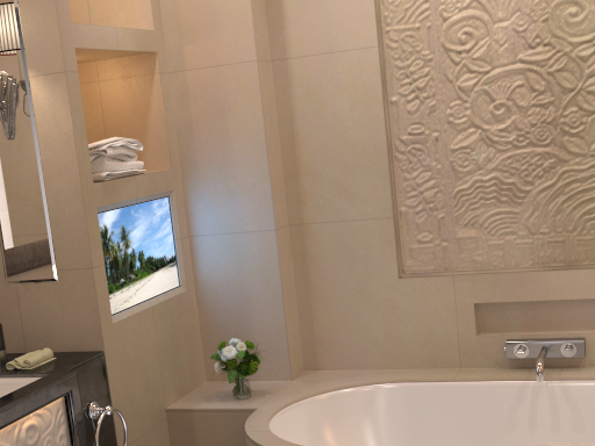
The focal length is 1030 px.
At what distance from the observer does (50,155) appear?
3.38 m

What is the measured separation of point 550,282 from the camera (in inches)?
150

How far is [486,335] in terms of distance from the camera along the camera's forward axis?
3.94 metres

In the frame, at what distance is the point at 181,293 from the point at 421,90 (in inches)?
47.0

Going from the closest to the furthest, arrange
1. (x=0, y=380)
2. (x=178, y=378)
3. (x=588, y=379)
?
(x=0, y=380), (x=588, y=379), (x=178, y=378)

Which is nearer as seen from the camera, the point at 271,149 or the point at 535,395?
the point at 535,395

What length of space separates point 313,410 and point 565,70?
1516 mm

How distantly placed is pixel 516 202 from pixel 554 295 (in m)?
0.37

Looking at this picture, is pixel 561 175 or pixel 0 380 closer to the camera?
pixel 0 380

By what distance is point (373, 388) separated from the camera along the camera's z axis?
389 centimetres

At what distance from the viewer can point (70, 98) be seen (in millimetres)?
3342

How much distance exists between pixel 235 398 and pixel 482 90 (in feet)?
4.78

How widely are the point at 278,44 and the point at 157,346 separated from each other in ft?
4.11

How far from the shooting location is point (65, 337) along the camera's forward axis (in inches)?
136

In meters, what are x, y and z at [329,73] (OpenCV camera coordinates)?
(0.12, -0.56, 3.99)

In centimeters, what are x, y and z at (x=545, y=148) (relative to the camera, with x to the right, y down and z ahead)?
(89, -27, 380)

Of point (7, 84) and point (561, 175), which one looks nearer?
point (7, 84)

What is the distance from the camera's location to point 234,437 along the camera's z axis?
3725mm

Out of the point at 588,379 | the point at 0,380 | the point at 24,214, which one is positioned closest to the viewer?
the point at 0,380

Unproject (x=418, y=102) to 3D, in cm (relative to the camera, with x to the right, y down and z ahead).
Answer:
(45, -44, 392)

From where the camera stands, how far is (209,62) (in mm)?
3982

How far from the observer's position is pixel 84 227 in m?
3.38

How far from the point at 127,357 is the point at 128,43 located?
1128 millimetres
